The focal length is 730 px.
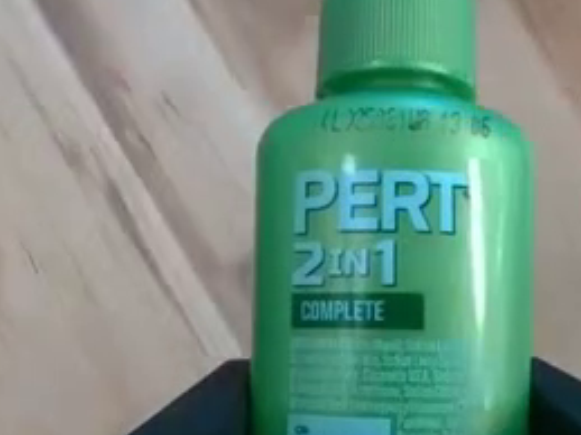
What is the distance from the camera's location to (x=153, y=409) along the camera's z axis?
23.5 cm

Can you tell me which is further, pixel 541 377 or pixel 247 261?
pixel 247 261

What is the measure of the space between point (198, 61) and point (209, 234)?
2.22 inches

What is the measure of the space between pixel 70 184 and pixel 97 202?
0.01m

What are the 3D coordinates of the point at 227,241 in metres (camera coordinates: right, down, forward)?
(-0.020, 0.008, 0.236)

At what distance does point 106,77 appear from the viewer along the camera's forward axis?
24.4 cm

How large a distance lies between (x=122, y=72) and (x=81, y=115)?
1.9 cm

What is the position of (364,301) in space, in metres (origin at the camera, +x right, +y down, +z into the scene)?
(0.009, 0.010, 0.083)

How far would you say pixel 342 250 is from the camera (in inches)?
3.33

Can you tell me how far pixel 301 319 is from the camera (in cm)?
8.5

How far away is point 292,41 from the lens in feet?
0.78

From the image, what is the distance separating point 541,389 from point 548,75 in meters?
0.16

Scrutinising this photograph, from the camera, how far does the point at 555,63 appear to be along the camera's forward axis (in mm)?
229

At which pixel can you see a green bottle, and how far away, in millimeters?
[391, 303], 82 millimeters

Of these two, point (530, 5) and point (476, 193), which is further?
point (530, 5)

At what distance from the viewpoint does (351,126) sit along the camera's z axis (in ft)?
0.29

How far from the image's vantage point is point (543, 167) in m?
0.23
